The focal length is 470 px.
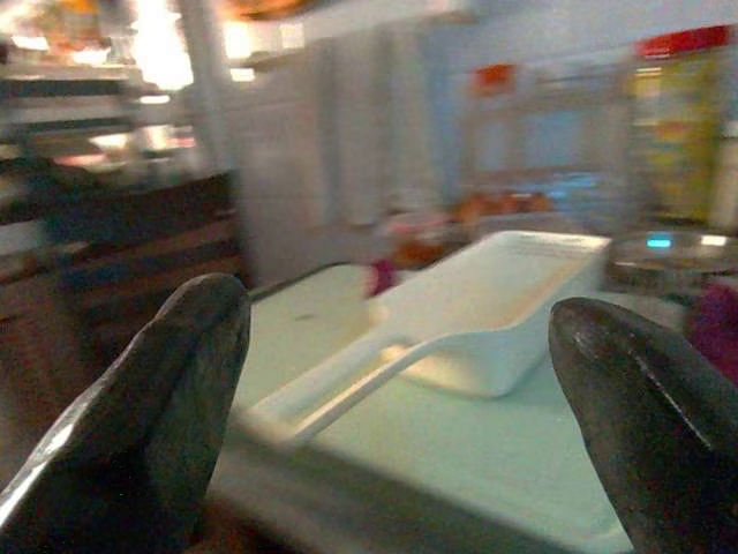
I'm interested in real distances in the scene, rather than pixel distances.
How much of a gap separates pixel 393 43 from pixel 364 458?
0.772 m

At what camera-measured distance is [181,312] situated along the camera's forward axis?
7.8 centimetres

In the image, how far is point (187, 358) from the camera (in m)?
0.068

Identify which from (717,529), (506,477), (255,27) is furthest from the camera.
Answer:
(255,27)

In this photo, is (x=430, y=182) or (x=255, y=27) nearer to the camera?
(x=430, y=182)

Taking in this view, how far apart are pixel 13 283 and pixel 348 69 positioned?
0.810m

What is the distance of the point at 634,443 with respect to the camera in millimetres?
71

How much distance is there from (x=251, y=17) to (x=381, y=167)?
0.458m

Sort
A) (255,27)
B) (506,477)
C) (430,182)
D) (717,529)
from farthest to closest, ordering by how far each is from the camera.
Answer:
(255,27) > (430,182) > (506,477) > (717,529)

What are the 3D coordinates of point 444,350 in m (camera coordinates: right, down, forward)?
(0.043, 0.044, 0.271)

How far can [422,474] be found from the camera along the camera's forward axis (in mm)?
221

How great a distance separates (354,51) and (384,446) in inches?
31.63

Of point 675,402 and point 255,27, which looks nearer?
point 675,402

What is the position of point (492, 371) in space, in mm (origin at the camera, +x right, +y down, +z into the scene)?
(68, 54, 260)

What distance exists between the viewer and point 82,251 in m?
0.983

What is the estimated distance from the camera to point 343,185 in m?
0.967

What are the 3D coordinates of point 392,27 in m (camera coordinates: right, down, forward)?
(0.037, -0.438, 0.815)

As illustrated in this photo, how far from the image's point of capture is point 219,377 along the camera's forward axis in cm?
7.9

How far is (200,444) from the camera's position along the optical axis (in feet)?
0.236

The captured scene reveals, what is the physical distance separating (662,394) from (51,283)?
1.149 m

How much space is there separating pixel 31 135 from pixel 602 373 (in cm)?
119.2

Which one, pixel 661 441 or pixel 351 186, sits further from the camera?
pixel 351 186

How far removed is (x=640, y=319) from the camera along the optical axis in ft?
0.264
